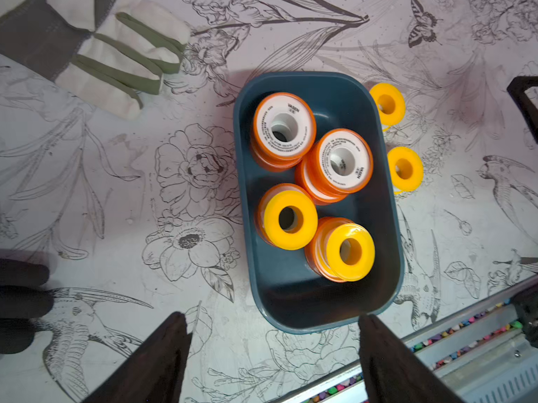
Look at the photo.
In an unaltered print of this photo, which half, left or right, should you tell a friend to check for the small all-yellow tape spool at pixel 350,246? Right
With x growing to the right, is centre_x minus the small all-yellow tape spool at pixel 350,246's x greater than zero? No
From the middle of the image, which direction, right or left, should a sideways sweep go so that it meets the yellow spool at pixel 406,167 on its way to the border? Right
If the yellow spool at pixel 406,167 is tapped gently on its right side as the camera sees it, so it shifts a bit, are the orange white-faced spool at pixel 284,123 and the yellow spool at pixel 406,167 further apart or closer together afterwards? Closer together
